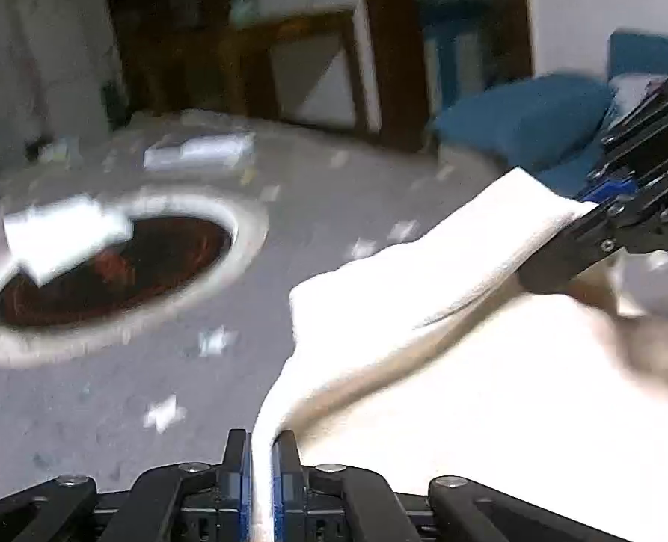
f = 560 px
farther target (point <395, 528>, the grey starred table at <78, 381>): the grey starred table at <78, 381>
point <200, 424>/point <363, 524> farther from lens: point <200, 424>
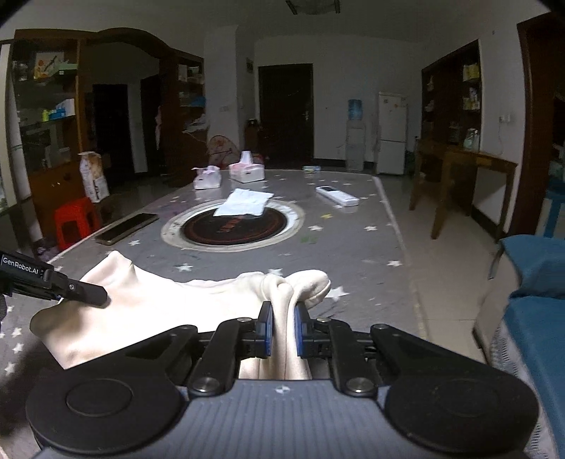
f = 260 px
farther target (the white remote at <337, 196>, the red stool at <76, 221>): the red stool
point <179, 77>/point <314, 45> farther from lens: point <314, 45>
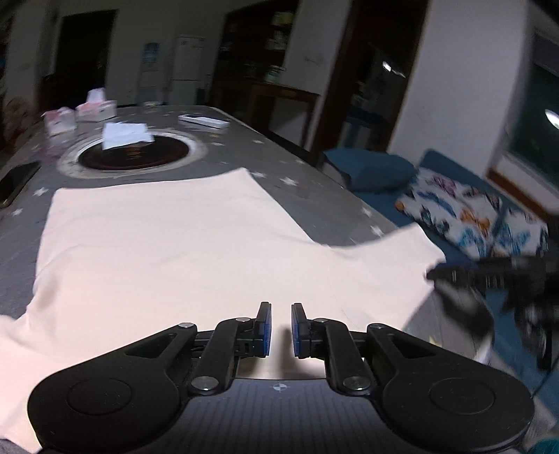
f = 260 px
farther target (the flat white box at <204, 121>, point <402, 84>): point <402, 84>
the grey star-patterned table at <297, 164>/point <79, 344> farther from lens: the grey star-patterned table at <297, 164>
